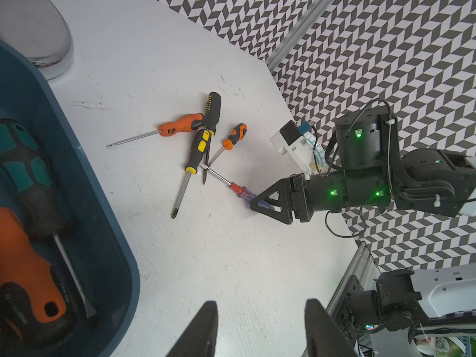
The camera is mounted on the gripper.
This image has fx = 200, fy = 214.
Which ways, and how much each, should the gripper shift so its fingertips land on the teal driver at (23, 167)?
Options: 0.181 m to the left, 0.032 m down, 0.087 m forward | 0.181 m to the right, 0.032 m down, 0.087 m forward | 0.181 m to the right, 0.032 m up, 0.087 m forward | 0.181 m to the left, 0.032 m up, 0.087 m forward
0.181 m to the left, 0.032 m up, 0.087 m forward
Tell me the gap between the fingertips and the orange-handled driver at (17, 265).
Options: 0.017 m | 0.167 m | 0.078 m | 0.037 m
0.167 m
